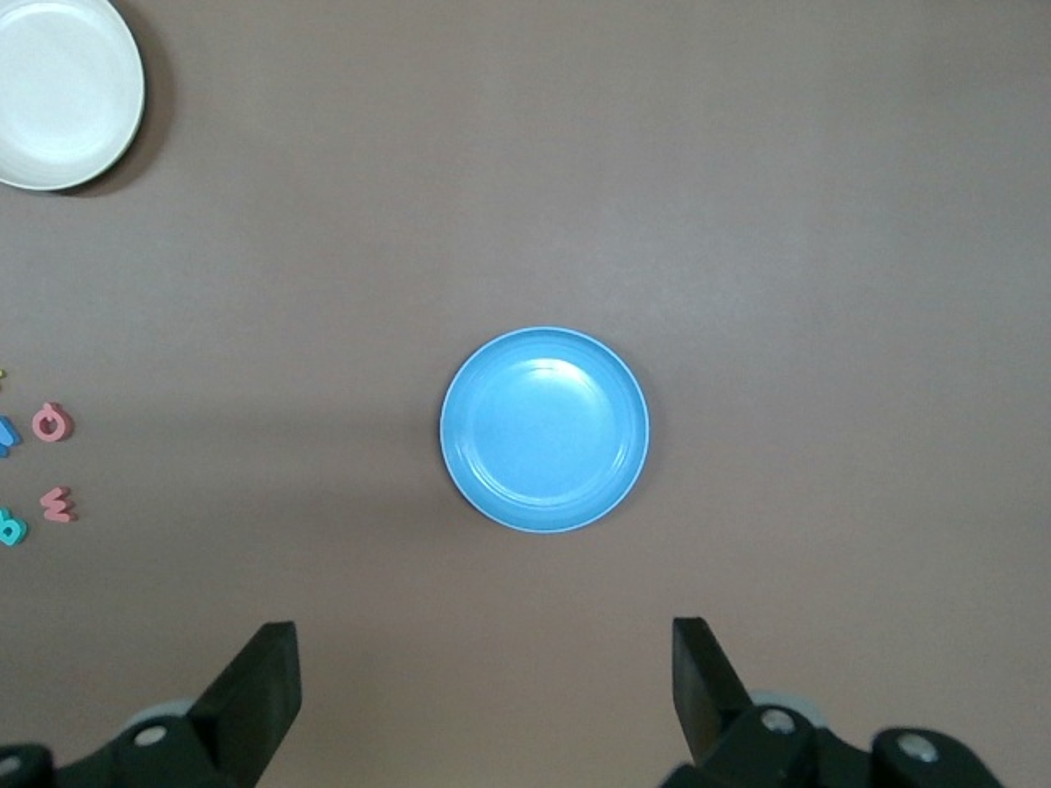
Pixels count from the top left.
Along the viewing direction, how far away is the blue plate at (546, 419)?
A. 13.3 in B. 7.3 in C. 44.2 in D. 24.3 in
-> D
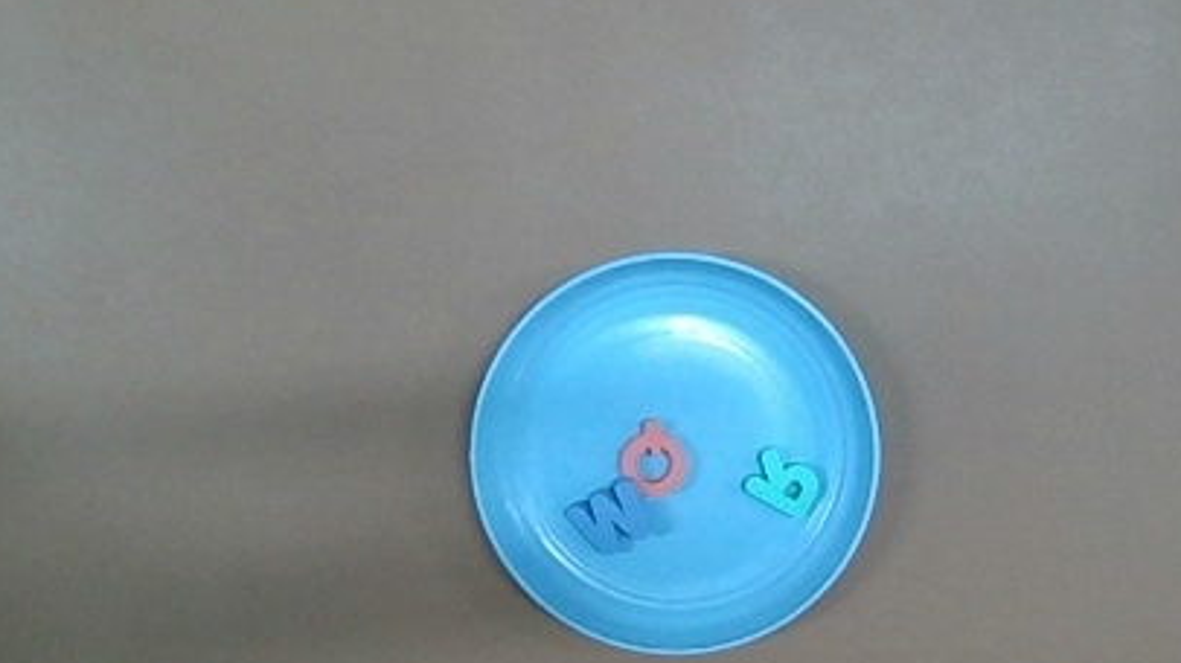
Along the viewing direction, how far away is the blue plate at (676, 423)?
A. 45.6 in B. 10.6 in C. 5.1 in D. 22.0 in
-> D
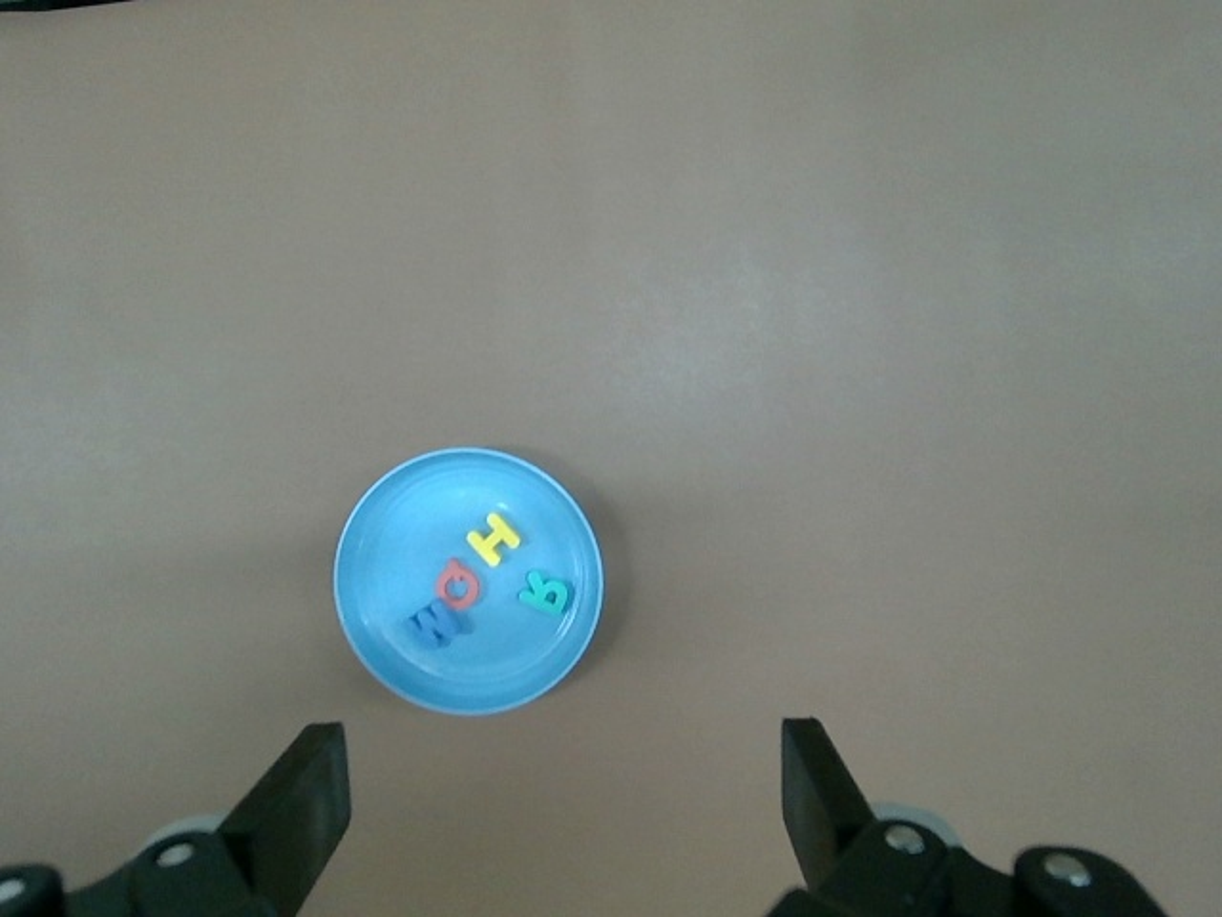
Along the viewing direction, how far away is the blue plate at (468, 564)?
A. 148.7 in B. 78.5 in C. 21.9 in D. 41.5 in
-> C
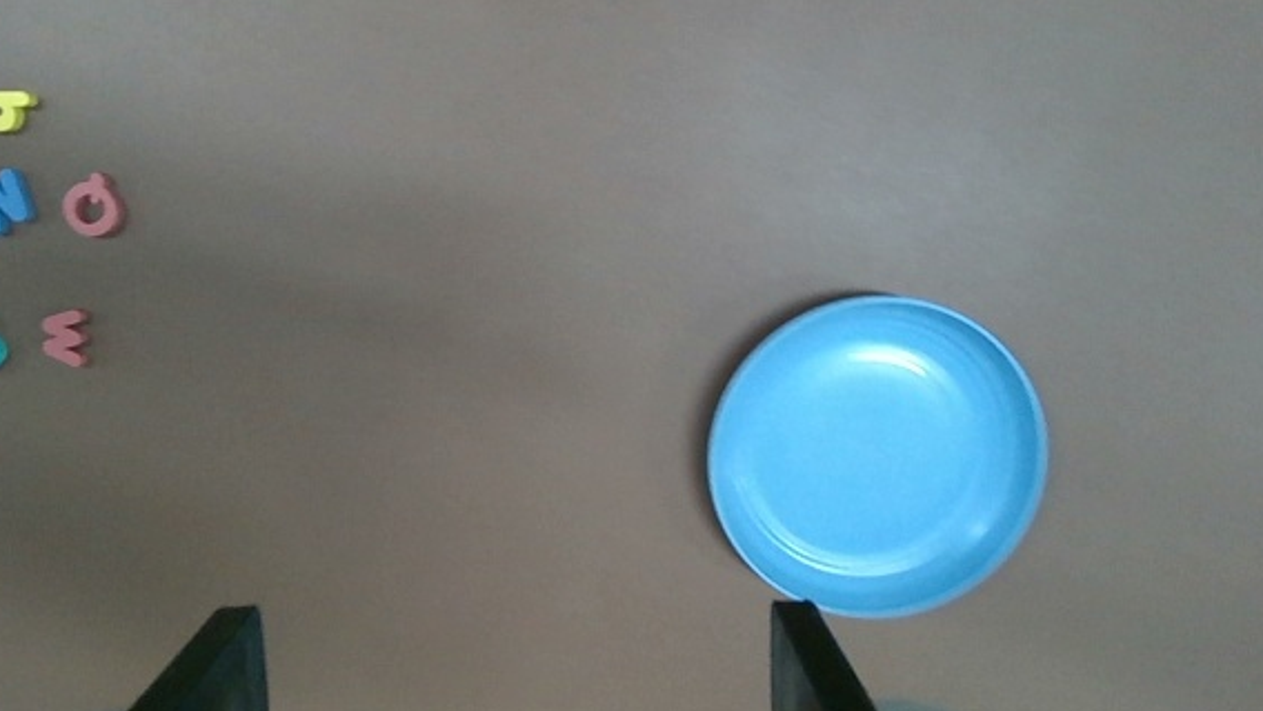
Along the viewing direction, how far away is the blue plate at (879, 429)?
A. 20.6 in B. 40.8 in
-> A
